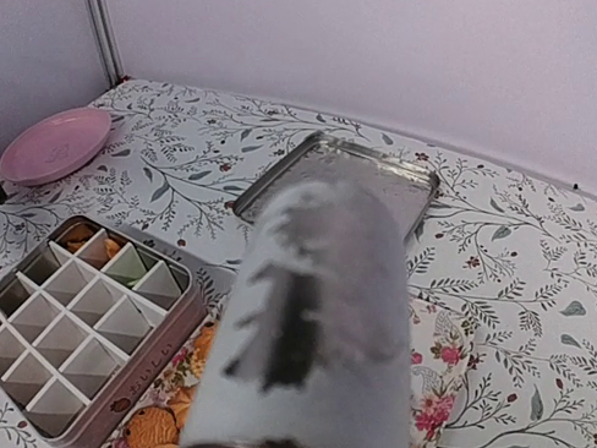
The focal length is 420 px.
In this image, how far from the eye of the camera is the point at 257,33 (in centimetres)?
60.1

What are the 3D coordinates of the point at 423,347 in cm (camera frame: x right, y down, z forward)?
(10.5, 10.2, 32.9)

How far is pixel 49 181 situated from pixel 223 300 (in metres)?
0.357

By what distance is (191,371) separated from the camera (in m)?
0.316

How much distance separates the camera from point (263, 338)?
62mm

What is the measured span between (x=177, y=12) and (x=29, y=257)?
49.3cm

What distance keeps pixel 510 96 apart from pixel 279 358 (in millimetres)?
529

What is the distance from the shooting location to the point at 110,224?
462 mm

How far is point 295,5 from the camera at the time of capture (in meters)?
0.539

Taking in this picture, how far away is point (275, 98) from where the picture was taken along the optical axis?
0.668 m

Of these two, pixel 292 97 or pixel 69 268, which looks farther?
pixel 292 97

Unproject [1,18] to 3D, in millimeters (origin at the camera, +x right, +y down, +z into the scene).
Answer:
(-515, -363, 540)

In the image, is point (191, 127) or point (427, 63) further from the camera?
point (191, 127)

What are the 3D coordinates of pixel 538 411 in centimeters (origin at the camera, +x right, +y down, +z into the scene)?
(19.7, 15.1, 27.7)

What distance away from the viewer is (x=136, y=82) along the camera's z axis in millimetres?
756

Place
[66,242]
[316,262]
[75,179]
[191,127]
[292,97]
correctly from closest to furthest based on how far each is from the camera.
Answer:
[316,262]
[66,242]
[75,179]
[191,127]
[292,97]

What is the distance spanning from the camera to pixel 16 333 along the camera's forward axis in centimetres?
29.1

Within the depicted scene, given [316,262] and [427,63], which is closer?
[316,262]

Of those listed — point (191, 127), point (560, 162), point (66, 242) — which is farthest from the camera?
point (191, 127)

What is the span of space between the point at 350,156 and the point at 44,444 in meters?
0.467

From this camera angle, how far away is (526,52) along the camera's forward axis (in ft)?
1.396

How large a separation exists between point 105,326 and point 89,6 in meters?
0.703

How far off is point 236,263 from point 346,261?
345mm
